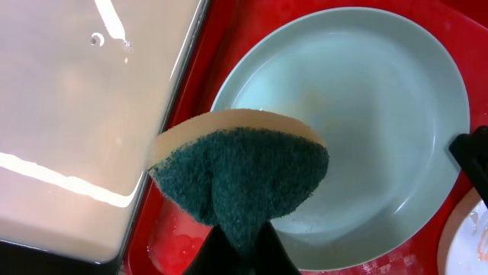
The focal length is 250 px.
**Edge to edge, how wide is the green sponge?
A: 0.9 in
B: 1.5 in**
B

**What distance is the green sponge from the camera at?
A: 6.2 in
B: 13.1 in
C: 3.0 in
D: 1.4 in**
C

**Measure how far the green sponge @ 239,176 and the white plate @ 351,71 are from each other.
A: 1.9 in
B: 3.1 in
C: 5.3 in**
C

